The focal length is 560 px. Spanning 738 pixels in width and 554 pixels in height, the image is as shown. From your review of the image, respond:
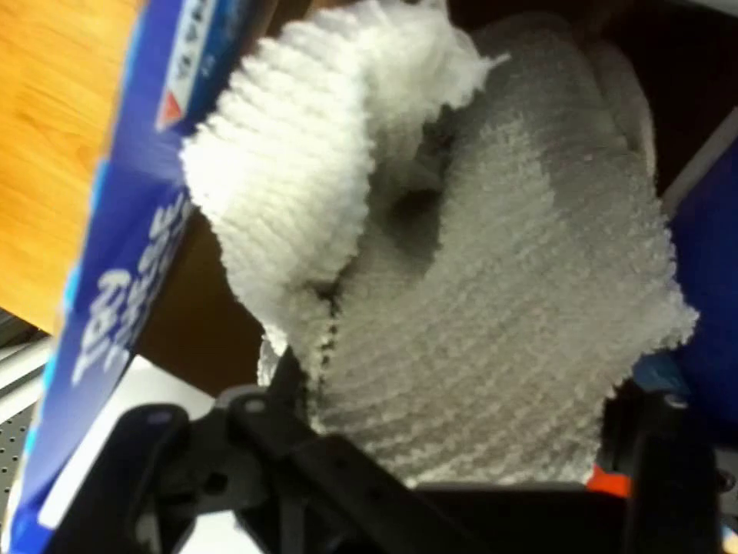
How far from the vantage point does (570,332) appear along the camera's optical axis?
140mm

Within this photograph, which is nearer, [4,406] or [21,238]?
[21,238]

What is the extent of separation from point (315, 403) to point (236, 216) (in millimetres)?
53

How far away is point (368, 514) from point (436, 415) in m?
0.05

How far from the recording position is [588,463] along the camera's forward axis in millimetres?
132

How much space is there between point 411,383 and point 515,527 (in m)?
0.05

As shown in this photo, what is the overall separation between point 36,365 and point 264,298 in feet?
2.53

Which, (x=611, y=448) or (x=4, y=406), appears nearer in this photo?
(x=611, y=448)

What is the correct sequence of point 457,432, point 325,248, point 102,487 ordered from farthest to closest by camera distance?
point 325,248 → point 457,432 → point 102,487

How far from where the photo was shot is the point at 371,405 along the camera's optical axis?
0.428 ft

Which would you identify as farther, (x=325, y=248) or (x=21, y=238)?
(x=21, y=238)

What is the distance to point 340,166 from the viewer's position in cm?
14.8

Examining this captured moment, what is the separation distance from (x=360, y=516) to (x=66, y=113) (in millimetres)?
370

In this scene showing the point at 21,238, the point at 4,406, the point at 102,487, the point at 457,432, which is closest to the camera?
the point at 102,487

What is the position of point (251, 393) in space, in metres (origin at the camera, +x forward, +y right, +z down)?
(0.119, -0.025, 0.025)

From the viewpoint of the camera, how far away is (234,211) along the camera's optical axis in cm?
14.8

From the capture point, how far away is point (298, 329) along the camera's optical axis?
146 mm

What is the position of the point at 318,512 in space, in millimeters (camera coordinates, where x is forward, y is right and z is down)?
(86, -8, 36)

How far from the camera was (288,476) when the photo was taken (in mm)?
93

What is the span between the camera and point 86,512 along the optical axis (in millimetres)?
84

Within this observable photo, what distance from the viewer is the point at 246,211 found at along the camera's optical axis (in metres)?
0.15

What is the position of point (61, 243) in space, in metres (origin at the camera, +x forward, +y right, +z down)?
(0.415, -0.235, -0.026)

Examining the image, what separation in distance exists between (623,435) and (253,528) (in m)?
0.09
